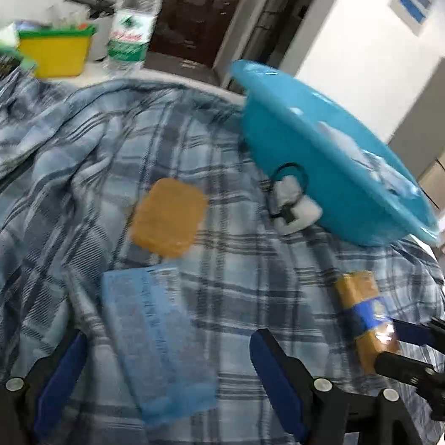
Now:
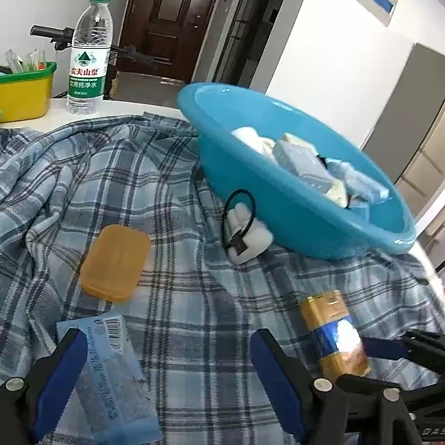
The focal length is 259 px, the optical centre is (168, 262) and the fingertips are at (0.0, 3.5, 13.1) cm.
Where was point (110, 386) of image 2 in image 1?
[167, 344]
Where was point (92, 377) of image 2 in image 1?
[148, 334]
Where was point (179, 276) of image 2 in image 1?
[233, 238]
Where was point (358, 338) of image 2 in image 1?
[389, 320]
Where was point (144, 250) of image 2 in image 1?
[199, 207]
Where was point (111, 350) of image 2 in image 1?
[168, 304]
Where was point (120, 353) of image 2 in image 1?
[177, 308]
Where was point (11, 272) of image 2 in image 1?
[55, 213]
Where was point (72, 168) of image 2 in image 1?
[120, 120]
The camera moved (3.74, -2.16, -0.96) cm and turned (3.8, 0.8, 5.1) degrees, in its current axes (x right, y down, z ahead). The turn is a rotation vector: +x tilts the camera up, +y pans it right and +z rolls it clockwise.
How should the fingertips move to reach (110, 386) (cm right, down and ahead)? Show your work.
In image 1: (167, 344)
Lens distortion: too large to triangulate
Depth ≈ 13.9 cm
Right of the camera ≈ -3.5 cm
Down from the camera ≈ 7.4 cm
Offset = (right, down, depth) − fingertips = (-3.5, 7.4, 13.9) − (0.0, 3.5, 13.1) = (-3.5, 3.9, 0.8) cm
Would closing now pinch that exact spot? no
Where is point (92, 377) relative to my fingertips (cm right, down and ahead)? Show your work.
In image 1: (148, 334)
Lens distortion: too large to triangulate
Depth ≈ 13.9 cm
Right of the camera ≈ -4.6 cm
Down from the camera ≈ 6.9 cm
Offset = (right, down, depth) − fingertips = (-4.6, 6.9, 13.9) − (0.0, 3.5, 13.1) = (-4.6, 3.4, 0.8) cm
Would closing now pinch that exact spot? no
